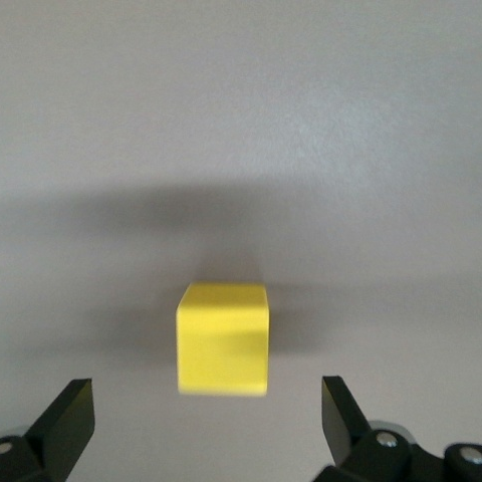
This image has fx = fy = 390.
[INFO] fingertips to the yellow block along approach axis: 0.04 metres
